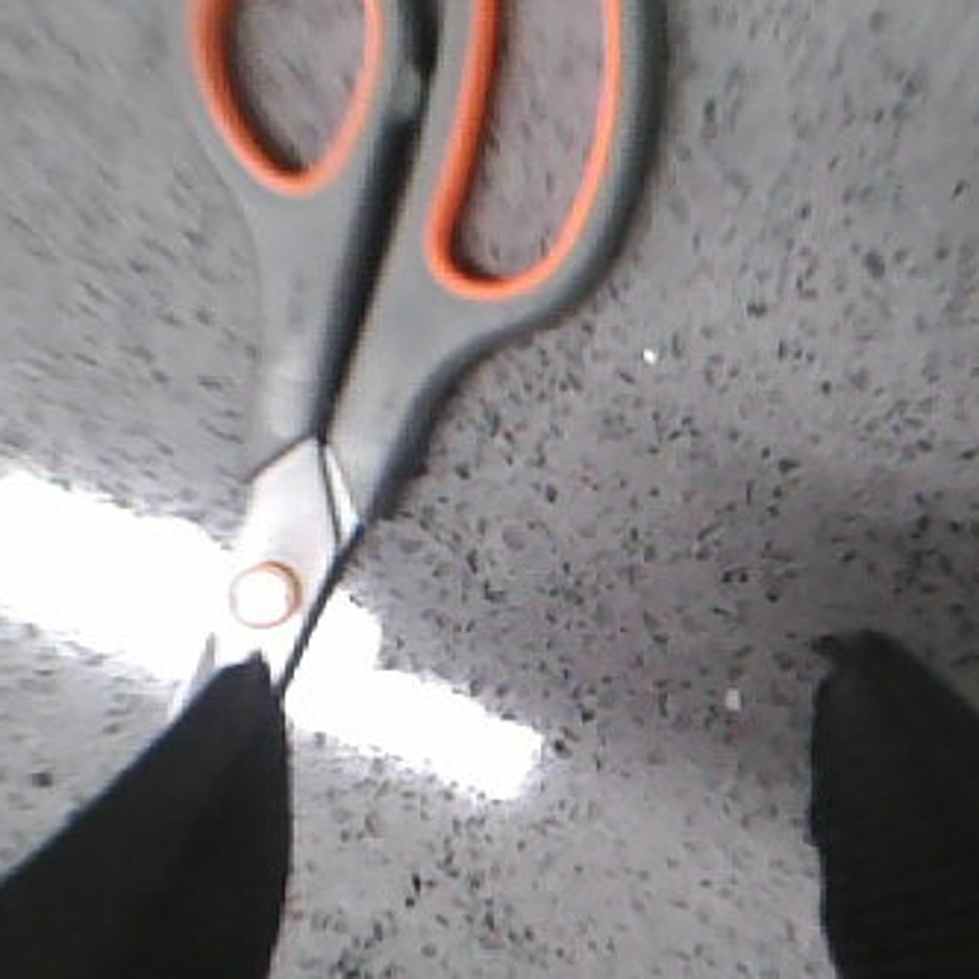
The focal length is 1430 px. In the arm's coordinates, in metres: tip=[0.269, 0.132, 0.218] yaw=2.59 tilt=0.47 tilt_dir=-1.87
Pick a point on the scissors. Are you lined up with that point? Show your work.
Scissors: at (377, 310)
Going straight down, the gripper lands at: (653, 631)
Error right in the image: about -0.041 m
Error up in the image: about 0.051 m
Image right, in the arm's axes = (cos(yaw), sin(yaw)) = (cos(2.59), sin(2.59)) = (-0.852, 0.524)
Image up, in the arm's axes = (-sin(yaw), cos(yaw)) = (-0.524, -0.852)
Move = error right * image right + error up * image up = -0.041 * (-0.852, 0.524) + 0.051 * (-0.524, -0.852) = (0.008, -0.065) m
Target = tip + move = (0.269, 0.132) + (0.008, -0.065) = (0.277, 0.067) m
Length of the move = sqrt(0.008^2 + (-0.065)^2) = 0.065 m
Lined up (within 0.02 m)? 0.065 >= 0.02, so no
